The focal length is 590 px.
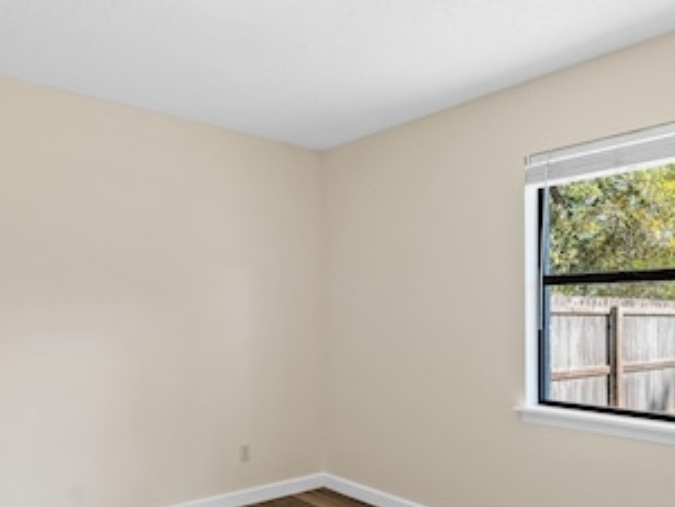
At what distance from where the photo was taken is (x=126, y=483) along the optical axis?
130 inches

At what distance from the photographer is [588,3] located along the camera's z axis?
251 centimetres

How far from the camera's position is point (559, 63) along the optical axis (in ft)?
10.1

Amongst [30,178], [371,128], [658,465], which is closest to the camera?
[658,465]

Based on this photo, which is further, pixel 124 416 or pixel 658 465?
pixel 124 416

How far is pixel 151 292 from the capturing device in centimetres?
354

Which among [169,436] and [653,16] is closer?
[653,16]

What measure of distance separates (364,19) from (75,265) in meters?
2.01

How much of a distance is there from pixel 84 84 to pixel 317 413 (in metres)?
2.69

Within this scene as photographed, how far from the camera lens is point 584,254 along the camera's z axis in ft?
10.3

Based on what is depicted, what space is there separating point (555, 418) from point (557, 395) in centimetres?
21

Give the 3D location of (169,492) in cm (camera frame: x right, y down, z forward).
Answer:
(-105, 149, 348)

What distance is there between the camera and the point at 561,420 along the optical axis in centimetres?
296

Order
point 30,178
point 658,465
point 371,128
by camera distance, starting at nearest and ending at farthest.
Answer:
1. point 658,465
2. point 30,178
3. point 371,128

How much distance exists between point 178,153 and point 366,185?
1.29 meters

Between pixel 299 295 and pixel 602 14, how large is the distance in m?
2.55

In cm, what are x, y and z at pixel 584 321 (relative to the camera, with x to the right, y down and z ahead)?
(129, 38, 318)

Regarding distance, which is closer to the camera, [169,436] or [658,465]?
[658,465]

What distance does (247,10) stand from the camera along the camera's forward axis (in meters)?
2.51

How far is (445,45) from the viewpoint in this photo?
286cm

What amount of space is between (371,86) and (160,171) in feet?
4.53

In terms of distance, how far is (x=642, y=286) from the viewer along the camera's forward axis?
2.87 metres

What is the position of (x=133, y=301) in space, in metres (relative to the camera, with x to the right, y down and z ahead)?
(-1.24, 0.30, 3.46)
